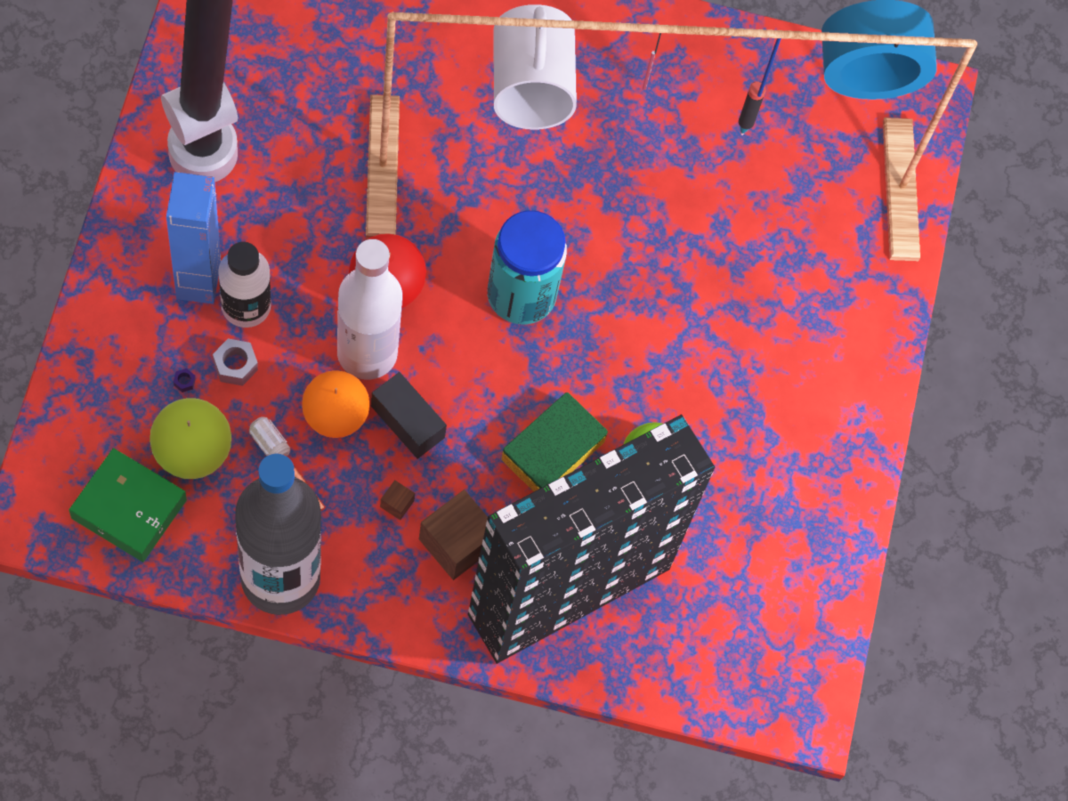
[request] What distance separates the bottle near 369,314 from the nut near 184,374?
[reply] About 0.23 m.
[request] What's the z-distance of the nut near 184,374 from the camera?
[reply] The camera is 2.45 m from the nut near 184,374.
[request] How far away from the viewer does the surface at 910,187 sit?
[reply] Looks like 2.58 m.
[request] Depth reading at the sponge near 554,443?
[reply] About 2.43 m.
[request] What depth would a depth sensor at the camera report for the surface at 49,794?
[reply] The camera is 3.15 m from the surface at 49,794.
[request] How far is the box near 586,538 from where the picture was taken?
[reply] It's about 2.12 m away.
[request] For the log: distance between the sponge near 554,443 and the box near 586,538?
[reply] Looks like 0.32 m.
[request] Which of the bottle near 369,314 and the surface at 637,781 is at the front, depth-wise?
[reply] Pretty sure it's the bottle near 369,314.
